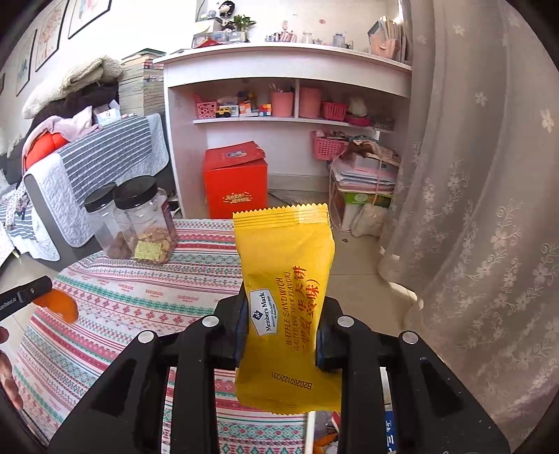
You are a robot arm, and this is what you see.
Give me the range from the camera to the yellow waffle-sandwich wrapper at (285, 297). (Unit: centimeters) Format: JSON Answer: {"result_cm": 8}
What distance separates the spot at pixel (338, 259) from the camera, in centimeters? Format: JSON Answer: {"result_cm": 80}
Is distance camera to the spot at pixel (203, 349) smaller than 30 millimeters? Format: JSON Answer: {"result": false}
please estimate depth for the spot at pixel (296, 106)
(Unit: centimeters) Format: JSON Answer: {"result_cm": 84}
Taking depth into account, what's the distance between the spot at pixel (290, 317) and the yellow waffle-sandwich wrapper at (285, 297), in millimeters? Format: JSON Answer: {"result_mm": 9}
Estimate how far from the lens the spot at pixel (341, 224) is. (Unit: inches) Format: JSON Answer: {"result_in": 38}
